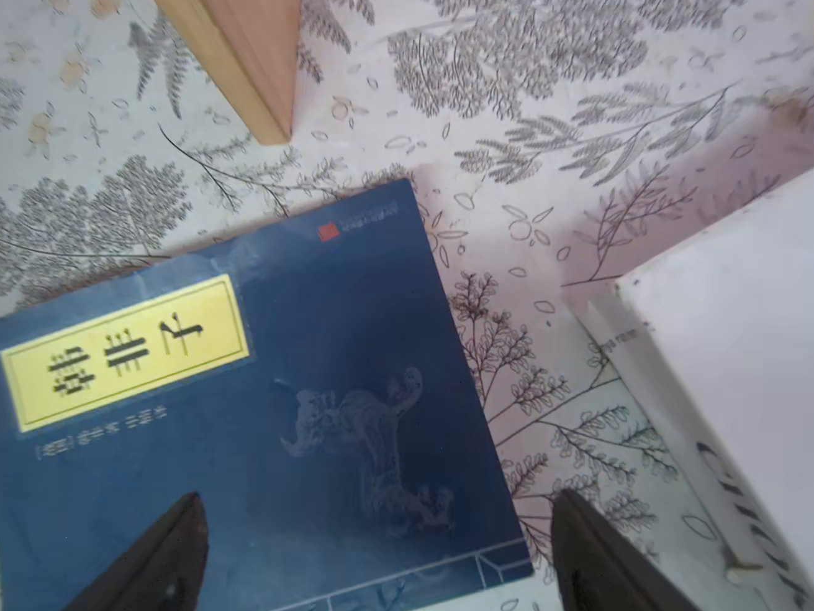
| fingertip-to-central navy book at pixel <255, 375> lateral offset | left by 4.4 cm |
| the white book at pixel <789, 341> depth (from camera) | 10.4 cm |
| EE vertical move in image to aim at the white book at pixel <789, 341> | up |
| the white book at pixel <789, 341> left/right of gripper | right |
| the yellow label at pixel <172, 336> lateral displacement from the jaws | left by 7.7 cm |
| forward gap from fingertips along the approach axis to the central navy book at pixel <255, 375> | 6.2 cm |
| fingertips to the yellow label at pixel <172, 336> along approach axis | 7.2 cm |
